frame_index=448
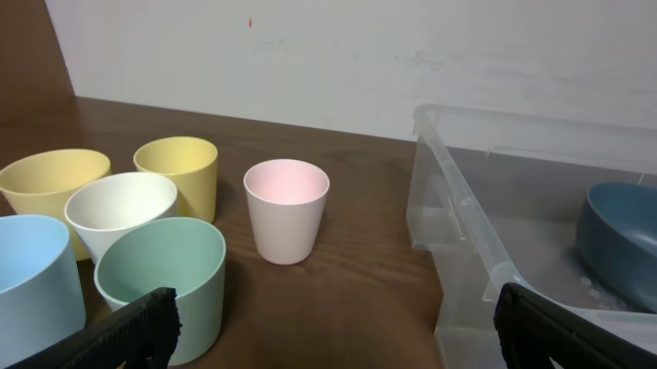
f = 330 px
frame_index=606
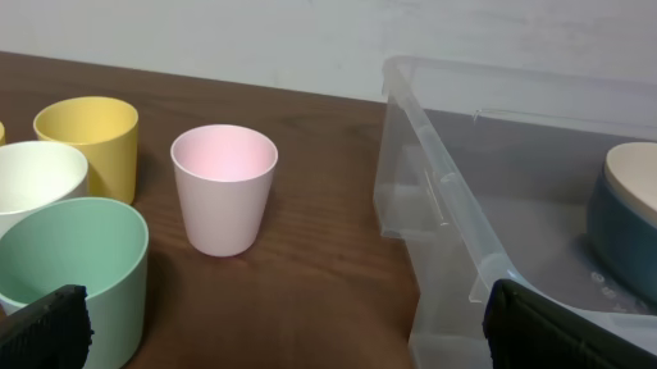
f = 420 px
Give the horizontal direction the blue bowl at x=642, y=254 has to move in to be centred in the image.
left
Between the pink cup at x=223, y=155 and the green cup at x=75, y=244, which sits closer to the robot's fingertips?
green cup
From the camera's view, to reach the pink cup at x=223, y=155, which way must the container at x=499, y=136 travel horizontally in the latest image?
left
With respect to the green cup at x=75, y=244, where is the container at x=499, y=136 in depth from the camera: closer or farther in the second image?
farther
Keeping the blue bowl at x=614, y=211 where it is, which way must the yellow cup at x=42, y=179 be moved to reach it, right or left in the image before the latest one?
right
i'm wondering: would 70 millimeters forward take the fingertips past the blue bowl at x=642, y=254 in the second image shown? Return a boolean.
False
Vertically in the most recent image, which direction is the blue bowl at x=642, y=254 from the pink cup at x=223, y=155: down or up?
down
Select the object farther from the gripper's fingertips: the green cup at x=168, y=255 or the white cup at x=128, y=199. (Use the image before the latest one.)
white cup
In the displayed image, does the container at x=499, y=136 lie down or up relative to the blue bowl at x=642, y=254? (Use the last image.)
up
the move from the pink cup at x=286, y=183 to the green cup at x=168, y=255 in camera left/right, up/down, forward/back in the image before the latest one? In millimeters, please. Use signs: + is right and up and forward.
(-79, -55, -88)
